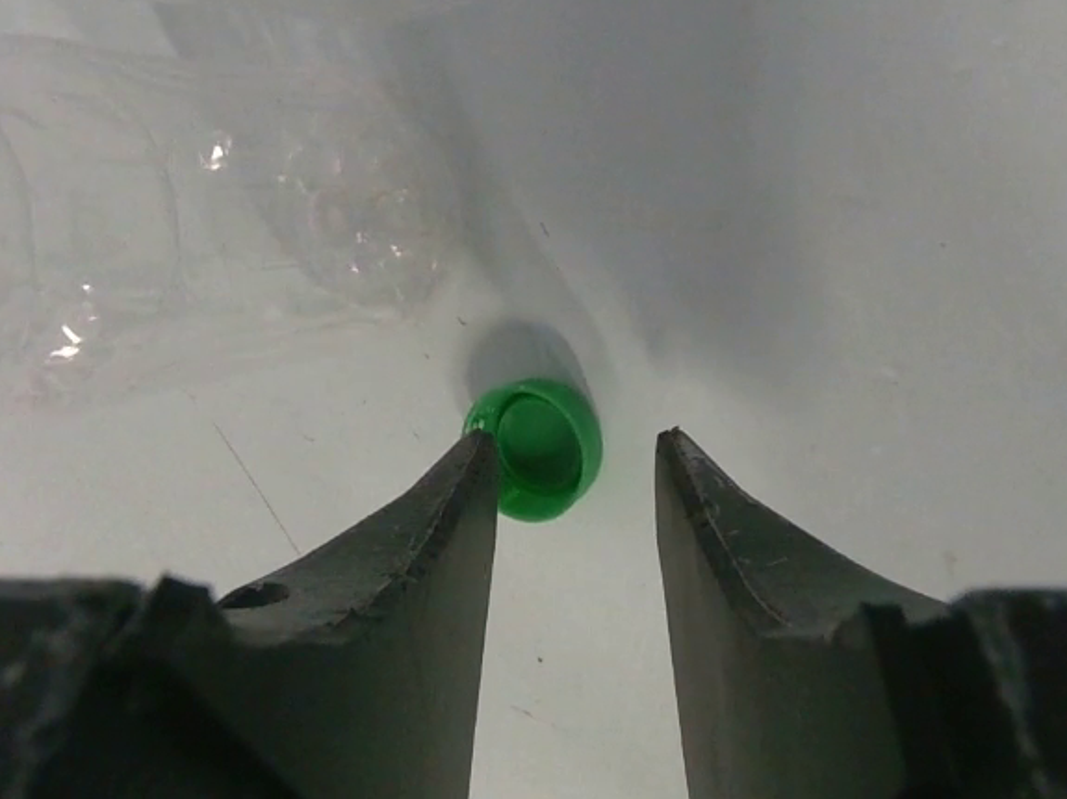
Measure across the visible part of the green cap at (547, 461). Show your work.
Real size ≈ 3.1 cm
Edges: (511, 382), (568, 508)
Size in pixels = √((568 − 511)² + (508 − 382)²) = 138 px
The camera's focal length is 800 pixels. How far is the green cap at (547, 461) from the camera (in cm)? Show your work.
Distance = focal length × real size / size in pixels = 800 × 3.1 / 138 = 18.0 cm
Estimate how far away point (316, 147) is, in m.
0.20
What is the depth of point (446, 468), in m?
0.12
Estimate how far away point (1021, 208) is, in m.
0.13
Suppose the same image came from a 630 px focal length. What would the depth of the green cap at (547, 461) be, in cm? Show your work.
Distance = focal length × real size / size in pixels = 630 × 3.1 / 138 = 14.2 cm
